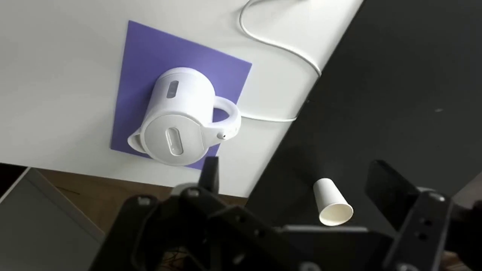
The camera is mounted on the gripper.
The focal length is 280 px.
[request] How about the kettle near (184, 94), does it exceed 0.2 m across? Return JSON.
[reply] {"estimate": false}
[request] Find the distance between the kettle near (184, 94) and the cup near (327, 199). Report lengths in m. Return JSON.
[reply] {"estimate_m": 0.455}
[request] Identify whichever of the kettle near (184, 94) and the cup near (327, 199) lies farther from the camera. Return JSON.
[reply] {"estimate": "cup"}
